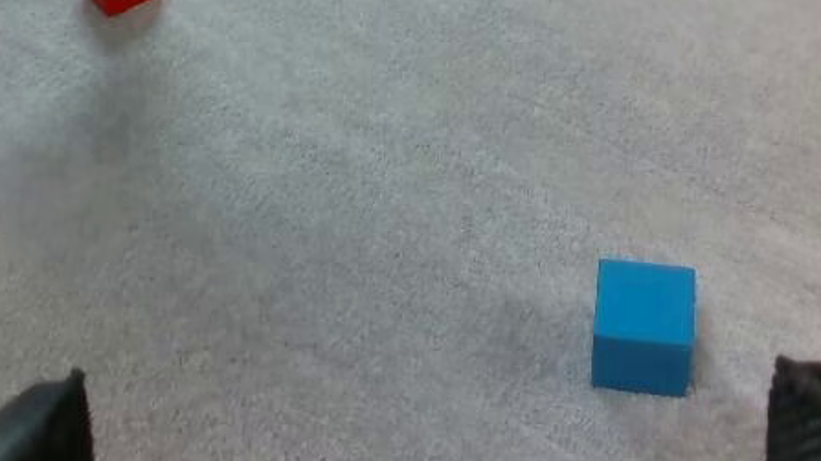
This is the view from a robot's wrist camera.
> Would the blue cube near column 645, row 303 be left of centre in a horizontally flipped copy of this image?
yes
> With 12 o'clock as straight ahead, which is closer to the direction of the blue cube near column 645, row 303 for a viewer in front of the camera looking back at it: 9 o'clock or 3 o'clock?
9 o'clock
